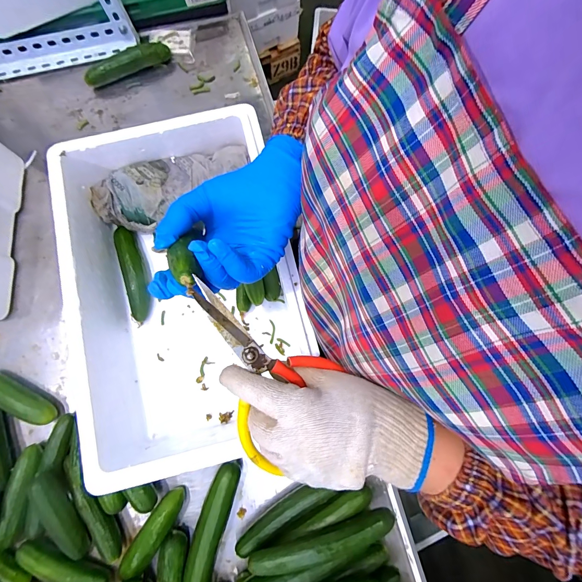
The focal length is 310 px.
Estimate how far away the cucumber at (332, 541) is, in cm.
38.2
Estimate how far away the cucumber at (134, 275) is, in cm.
45.2
